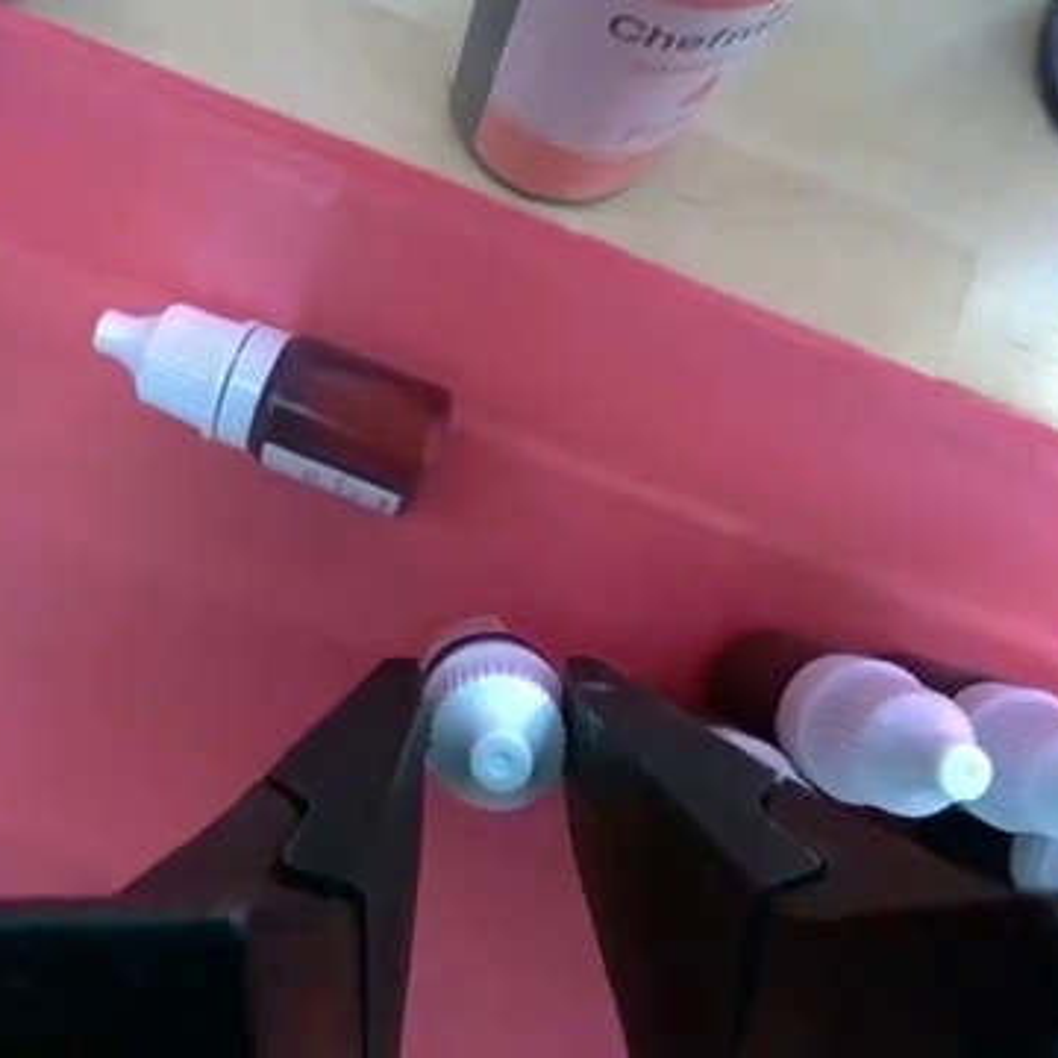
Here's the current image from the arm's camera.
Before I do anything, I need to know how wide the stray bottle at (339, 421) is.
1.7 centimeters
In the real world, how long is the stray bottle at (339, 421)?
4.9 centimeters
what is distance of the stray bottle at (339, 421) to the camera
12.7 centimeters
